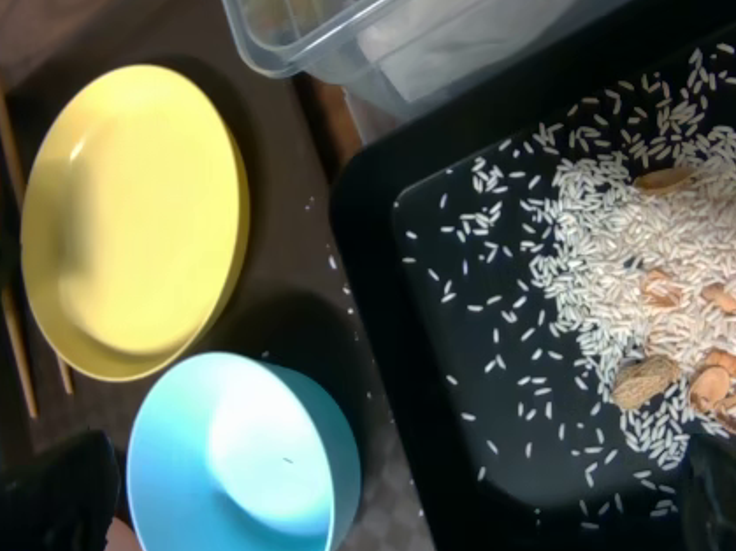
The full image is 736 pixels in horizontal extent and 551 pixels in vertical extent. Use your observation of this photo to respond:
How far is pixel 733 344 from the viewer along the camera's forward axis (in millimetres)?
199

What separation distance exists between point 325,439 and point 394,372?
39 mm

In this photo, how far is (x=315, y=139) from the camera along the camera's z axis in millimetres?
293

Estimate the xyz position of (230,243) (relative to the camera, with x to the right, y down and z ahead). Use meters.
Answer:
(-0.075, -0.018, 0.315)

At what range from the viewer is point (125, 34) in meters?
0.364

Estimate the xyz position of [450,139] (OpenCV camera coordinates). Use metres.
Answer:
(0.035, -0.058, 0.241)

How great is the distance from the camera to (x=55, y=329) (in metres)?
0.368

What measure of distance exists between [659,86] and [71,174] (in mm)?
338

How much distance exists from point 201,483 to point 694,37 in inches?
11.90

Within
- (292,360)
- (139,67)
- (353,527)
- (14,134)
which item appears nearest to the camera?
(353,527)

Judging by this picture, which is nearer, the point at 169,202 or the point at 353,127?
the point at 353,127

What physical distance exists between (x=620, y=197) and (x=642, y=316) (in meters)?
0.048

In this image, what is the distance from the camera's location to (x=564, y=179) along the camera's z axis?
0.233m

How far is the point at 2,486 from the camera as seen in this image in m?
0.072

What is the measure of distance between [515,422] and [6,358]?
13.96 inches

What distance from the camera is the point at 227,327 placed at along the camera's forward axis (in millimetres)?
316

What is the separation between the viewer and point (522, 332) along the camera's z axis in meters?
0.239

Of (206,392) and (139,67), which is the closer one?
(206,392)

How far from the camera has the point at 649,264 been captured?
0.704 feet

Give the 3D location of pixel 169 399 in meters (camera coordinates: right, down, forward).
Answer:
(-0.095, 0.059, 0.276)

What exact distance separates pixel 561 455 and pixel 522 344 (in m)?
0.047

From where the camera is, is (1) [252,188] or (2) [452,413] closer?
(2) [452,413]

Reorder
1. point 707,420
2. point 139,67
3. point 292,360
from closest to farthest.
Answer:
point 707,420 < point 292,360 < point 139,67
